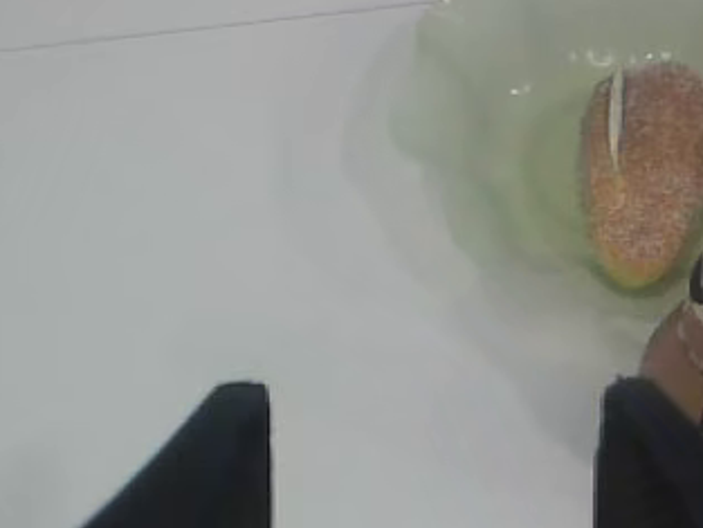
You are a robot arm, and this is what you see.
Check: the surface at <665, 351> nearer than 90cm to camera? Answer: Yes
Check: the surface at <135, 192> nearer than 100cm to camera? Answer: Yes
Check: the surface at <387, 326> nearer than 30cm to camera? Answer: No
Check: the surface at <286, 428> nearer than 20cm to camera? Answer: No
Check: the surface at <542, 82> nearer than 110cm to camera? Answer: Yes
